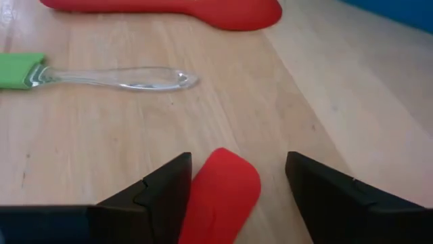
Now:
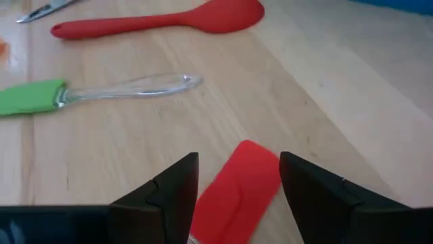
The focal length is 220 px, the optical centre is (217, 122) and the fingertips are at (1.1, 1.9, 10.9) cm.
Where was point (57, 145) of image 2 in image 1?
[19, 131]
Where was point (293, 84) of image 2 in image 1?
[302, 101]
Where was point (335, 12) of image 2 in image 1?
[360, 27]
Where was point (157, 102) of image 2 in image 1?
[143, 99]
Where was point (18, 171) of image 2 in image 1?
out of view
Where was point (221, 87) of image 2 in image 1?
[219, 92]
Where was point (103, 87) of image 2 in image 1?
[87, 72]
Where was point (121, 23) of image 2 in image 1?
[120, 1]
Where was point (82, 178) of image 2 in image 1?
[39, 177]
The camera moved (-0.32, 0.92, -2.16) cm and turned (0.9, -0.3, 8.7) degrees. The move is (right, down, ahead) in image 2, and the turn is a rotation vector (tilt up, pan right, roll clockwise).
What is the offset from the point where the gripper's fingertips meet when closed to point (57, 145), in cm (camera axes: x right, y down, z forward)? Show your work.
In image 1: (19, 131)
Lens distortion: small
Without the rotation = (19, 131) rotated by (-0.9, 0.3, -8.7) degrees = (25, 164)
Shift in x = 25 - 57 = -32 px
Pixels from centre = 25 - 217 = -192 px
Depth = (focal length × move right - pixels from centre × move ahead) / shift = (220 × (-0.32) - (-192) × (-2.16)) / (-32) = (-70.4 - 414.72) / (-32) = -485.12 / (-32) = 15.2 cm
Right of the camera = (x - centre x) × depth / focal length = (57 - 217) × 15.2 / 220 = -11.1 cm
Down from the camera = (y - centre y) × depth / focal length = (145 - 122) × 15.2 / 220 = 1.6 cm
From the fingertips = (right, down, depth) - fingertips = (-11.1, 1.6, 15.2) - (1.1, 1.9, 10.9) = (-12.2, -0.3, 4.3) cm
Would closing now pinch that exact spot? no
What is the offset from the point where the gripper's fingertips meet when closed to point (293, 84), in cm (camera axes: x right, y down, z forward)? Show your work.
In image 1: (302, 101)
Lens distortion: small
Without the rotation = (302, 101) rotated by (-0.9, 0.3, -8.7) degrees = (299, 92)
Shift in y = 92 - 84 = 8 px, too small to triangulate
Depth by eye ≈ 14.9 cm
Right of the camera = (x - centre x) × depth / focal length = (293 - 217) × 14.9 / 220 = 5.1 cm
Down from the camera = (y - centre y) × depth / focal length = (84 - 122) × 14.9 / 220 = -2.6 cm
From the fingertips = (right, down, depth) - fingertips = (5.1, -2.6, 14.9) - (1.1, 1.9, 10.9) = (4.0, -4.5, 4.0) cm
Would closing now pinch that exact spot? no
